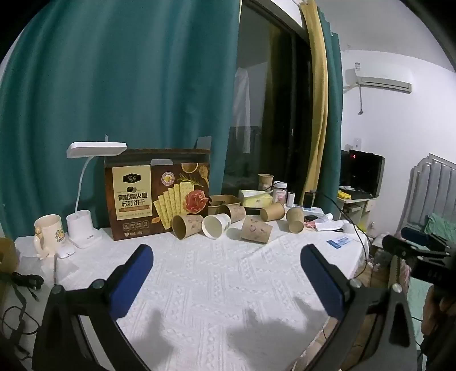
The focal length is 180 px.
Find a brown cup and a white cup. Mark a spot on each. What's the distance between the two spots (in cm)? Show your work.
Brown cup: at (257, 231), depth ≈ 50.1 cm
White cup: at (214, 224), depth ≈ 52.9 cm
Difference across the image ≈ 12.8 cm
Depth difference = 52.9 - 50.1 = 2.8 cm
Total distance = √(difference across the image² + depth difference²) = √(12.8² + 2.8²) = 13.1 cm
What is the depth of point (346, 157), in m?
1.531
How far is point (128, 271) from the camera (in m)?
0.076
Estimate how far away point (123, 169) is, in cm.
41.1
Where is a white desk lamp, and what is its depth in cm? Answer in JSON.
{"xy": [83, 235], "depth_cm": 37.8}
